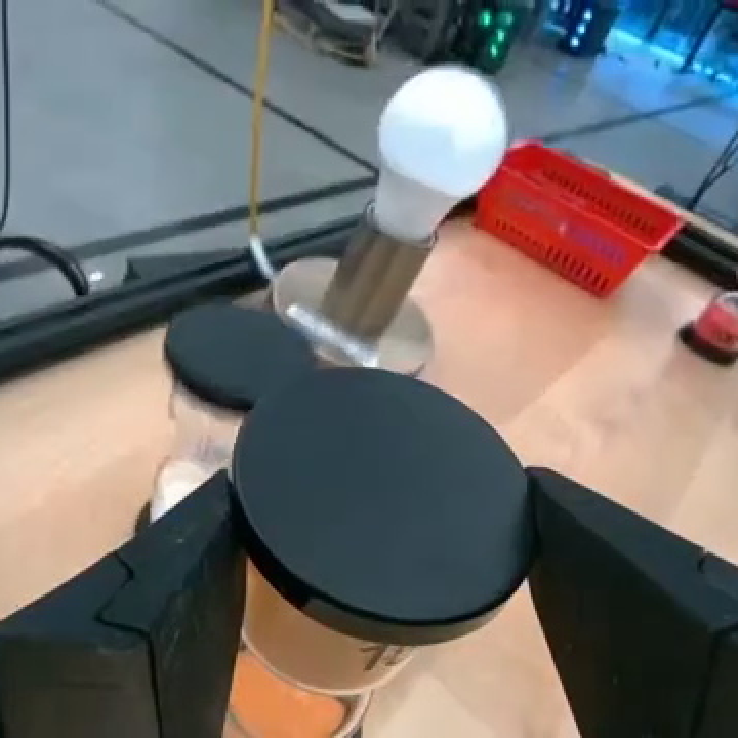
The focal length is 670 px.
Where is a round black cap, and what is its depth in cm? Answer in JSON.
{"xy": [380, 482], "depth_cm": 9.5}
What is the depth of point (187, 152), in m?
2.395
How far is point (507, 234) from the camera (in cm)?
55.3
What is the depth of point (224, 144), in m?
2.526
